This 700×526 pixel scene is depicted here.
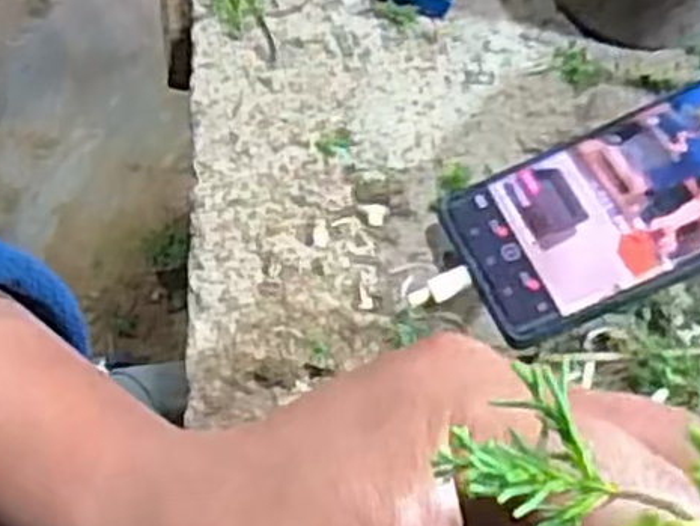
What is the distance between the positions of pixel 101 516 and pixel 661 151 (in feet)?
1.008

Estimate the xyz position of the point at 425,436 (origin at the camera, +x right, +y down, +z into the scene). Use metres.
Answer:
(0.013, 0.032, 0.197)

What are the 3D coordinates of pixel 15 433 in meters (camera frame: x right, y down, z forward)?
(-0.078, 0.040, 0.236)

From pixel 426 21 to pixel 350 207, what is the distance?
122 mm

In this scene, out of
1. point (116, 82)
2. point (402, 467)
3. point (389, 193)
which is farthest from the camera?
point (116, 82)

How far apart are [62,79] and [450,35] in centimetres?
90.1

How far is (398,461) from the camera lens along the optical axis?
0.195 m

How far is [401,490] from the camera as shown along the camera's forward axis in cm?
19.4

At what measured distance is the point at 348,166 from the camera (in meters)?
0.490

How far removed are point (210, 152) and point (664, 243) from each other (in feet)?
0.641

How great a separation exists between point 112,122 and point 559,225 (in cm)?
95.2

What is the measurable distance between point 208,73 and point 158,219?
0.793m

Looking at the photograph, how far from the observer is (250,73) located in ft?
1.670

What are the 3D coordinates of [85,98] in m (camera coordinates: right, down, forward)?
(-0.336, -0.209, 1.319)

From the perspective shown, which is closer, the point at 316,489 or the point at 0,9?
the point at 316,489

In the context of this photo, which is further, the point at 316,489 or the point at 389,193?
the point at 389,193

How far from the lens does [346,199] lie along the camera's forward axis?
480mm

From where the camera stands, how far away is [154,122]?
4.232ft

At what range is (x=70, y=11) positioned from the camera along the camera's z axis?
4.560 ft

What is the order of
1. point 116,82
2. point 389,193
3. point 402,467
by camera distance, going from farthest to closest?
point 116,82
point 389,193
point 402,467

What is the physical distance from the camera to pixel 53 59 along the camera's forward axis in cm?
135.7

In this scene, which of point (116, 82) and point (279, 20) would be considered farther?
point (116, 82)

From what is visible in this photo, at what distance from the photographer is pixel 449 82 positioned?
531mm
